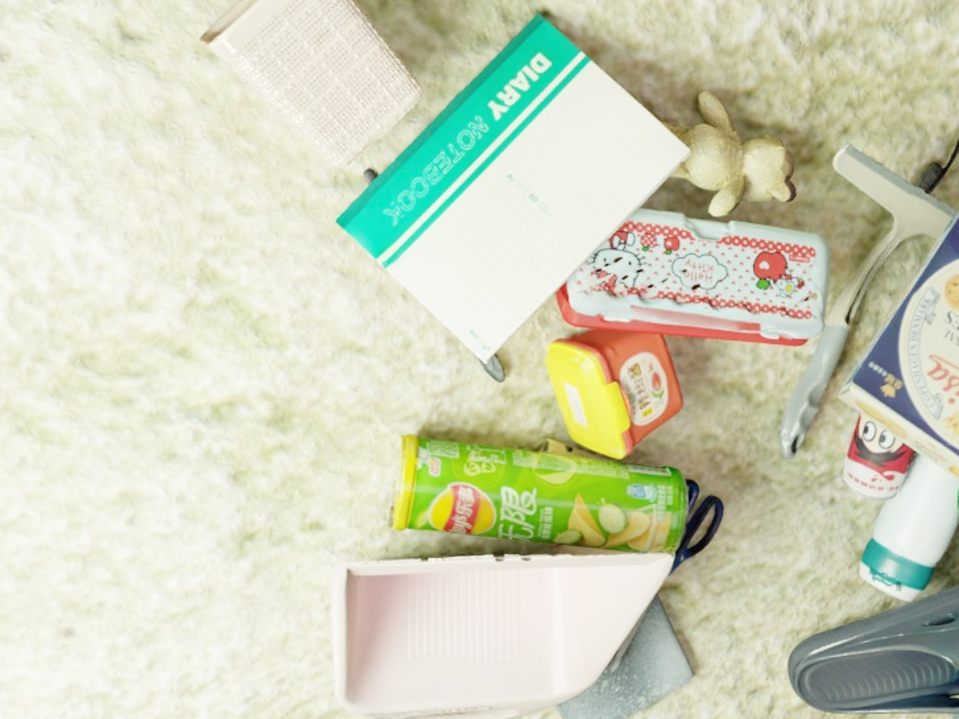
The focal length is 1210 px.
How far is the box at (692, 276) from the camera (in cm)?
89.2
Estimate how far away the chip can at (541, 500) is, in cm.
90.8
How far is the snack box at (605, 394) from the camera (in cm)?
92.6
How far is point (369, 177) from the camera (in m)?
0.878
